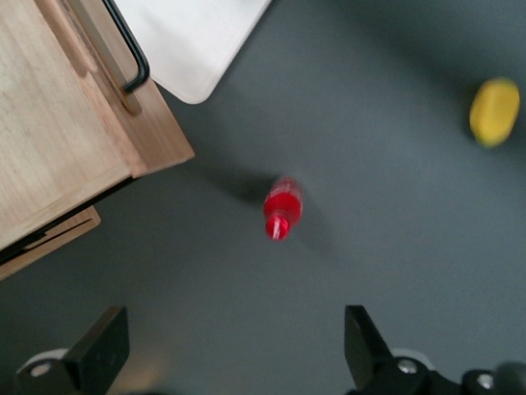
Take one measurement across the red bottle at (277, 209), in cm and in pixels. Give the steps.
Actual span ≈ 5.1 cm
Opposite edges: (263, 209), (302, 209)
Span in pixels = 302 - 263 = 39 px
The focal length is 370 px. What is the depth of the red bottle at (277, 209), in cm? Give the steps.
Distance from the camera = focal length * actual span / span in pixels = 370 * 5.1 / 39 = 48.4 cm
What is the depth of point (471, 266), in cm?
59.2
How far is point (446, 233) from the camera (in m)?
0.587
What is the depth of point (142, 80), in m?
0.300
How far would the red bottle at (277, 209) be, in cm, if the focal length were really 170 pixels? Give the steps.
Distance from the camera = focal length * actual span / span in pixels = 170 * 5.1 / 39 = 22.2 cm
